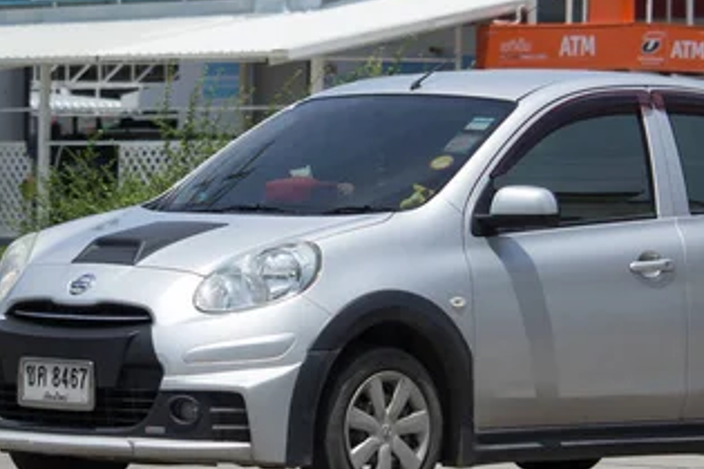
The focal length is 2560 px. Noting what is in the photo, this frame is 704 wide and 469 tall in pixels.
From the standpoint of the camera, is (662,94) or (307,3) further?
(307,3)

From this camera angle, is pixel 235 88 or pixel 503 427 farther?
pixel 235 88

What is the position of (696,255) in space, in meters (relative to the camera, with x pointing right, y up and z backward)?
(1.37, -0.08, -10.16)

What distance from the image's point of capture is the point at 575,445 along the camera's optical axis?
9864 mm

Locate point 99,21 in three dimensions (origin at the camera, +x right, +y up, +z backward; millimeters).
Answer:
(-3905, 3302, -39765)

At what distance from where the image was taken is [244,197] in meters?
9.99

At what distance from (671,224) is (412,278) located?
1361 millimetres

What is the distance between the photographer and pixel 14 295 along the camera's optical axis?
946cm

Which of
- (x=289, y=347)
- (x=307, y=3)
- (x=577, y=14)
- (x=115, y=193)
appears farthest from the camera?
(x=307, y=3)

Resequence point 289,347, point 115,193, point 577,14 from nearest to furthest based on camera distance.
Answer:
point 289,347, point 115,193, point 577,14

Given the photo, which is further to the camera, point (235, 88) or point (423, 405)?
point (235, 88)

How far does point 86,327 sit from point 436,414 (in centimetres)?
131

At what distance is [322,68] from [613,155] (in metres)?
21.1

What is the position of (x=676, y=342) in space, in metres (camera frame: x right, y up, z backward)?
(1.28, -0.43, -10.10)

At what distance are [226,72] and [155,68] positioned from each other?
21.8 ft

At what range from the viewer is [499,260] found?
963 centimetres

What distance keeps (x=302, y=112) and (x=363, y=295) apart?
160 centimetres

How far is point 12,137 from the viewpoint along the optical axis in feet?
160

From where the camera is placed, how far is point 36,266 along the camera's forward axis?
374 inches

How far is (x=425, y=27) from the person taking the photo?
31.0m

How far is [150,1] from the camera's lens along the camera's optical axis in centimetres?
3974

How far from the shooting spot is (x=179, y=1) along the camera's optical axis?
1547 inches

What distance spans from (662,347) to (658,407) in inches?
9.6
